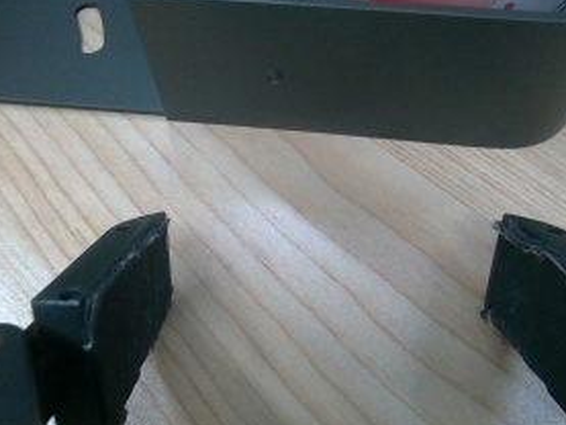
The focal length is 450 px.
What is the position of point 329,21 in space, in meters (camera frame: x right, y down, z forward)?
(0.010, -0.041, 0.096)

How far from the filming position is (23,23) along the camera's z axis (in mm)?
151

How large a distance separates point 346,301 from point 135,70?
9.5 cm

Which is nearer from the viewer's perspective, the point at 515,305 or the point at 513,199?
the point at 515,305

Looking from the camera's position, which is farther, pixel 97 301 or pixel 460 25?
pixel 460 25

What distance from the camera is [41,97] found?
134 millimetres

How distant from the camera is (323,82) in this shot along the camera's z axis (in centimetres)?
11.1

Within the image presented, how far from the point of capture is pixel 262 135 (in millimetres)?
128

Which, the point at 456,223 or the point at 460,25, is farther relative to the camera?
the point at 456,223

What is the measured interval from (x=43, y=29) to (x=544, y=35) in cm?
14.8

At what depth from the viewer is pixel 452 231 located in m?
0.112

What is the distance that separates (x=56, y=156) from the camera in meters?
0.125

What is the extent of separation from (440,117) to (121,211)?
0.087 meters

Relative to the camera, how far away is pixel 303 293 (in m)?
0.104

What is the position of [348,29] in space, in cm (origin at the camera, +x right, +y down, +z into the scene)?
(1.4, -4.0, 9.7)

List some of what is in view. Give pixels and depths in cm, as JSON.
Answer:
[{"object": "bare wooden table", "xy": [313, 285], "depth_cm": 10.5}]

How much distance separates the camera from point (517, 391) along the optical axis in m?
0.093
